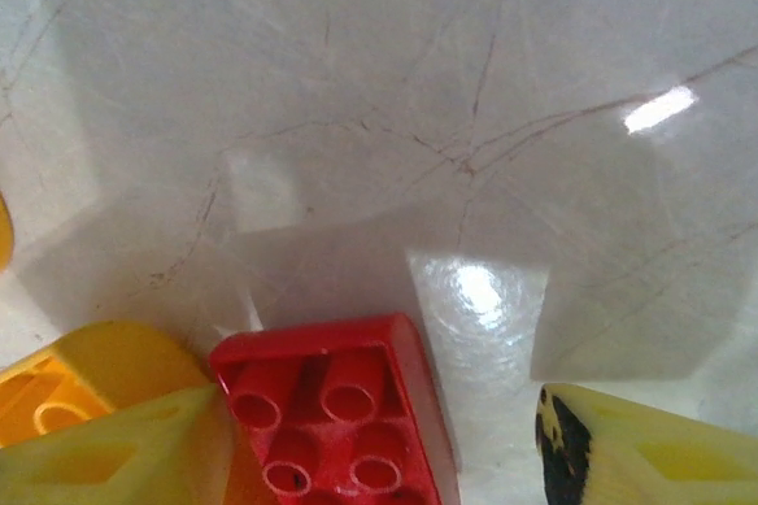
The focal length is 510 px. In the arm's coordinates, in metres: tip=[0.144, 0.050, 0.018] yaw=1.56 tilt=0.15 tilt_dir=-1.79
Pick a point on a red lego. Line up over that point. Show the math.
Red lego: pixel (336, 418)
Going straight down, the gripper lands at: (383, 410)
Error right in the picture: about -0.006 m
Error up in the picture: about 0.008 m
Picture right, in the arm's axes = (cos(yaw), sin(yaw)) = (cos(1.56), sin(1.56)) = (0.011, 1.000)
Picture up, in the arm's axes = (-sin(yaw), cos(yaw)) = (-1.000, 0.011)
Move = error right * picture right + error up * picture up = -0.006 * (0.011, 1.000) + 0.008 * (-1.000, 0.011) = (-0.008, -0.006) m
Target = tip + move = (0.144, 0.050) + (-0.008, -0.006) = (0.136, 0.044) m
Distance to move = sqrt((-0.008)^2 + (-0.006)^2) = 0.010 m
Lined up to begin with (within 0.02 m)? 0.010 < 0.02, so yes
